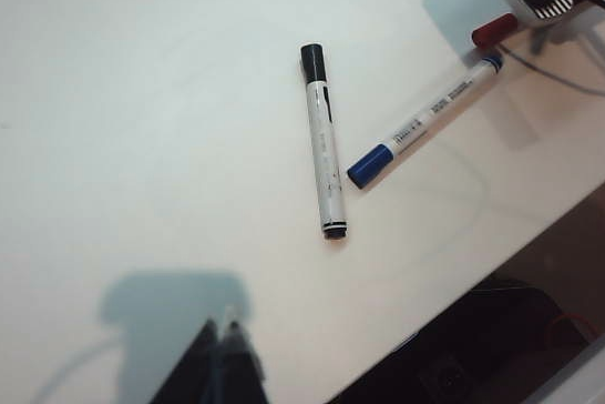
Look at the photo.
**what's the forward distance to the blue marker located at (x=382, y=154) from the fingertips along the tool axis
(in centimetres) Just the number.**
23.6

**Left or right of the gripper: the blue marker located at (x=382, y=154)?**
right

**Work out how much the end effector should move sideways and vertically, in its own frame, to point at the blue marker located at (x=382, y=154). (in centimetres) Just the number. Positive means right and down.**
[8.5, 9.9]

